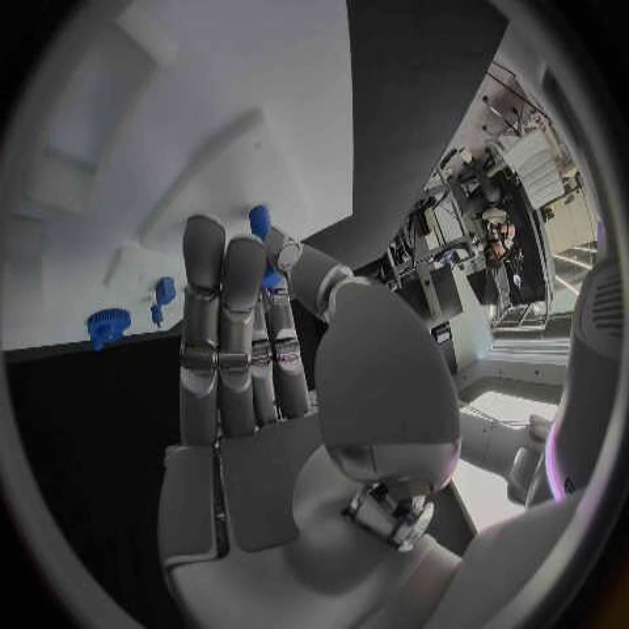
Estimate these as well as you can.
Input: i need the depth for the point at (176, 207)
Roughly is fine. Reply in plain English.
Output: 8 centimeters.
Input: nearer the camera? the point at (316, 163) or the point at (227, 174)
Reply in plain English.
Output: That would be the point at (227, 174).
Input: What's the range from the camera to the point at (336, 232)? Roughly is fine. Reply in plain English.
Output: The point at (336, 232) sits about 25 centimeters away.
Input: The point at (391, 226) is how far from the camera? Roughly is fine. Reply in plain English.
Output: Roughly 30 centimeters.
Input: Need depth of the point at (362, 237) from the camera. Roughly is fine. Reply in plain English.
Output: About 31 centimeters from the camera.
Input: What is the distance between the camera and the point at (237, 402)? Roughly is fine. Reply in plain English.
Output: The point at (237, 402) sits about 8 centimeters away.
